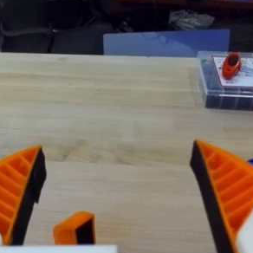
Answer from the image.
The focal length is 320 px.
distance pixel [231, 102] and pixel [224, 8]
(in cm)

About 98.0 centimetres, straight-line.

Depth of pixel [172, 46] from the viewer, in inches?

About 60.7 inches from the camera.

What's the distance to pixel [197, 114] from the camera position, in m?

It's roughly 0.494 metres from the lens.

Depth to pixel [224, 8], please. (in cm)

Its depth is about 133.1 centimetres.

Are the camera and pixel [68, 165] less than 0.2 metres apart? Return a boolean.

False

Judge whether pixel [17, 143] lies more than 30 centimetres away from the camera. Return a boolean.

True

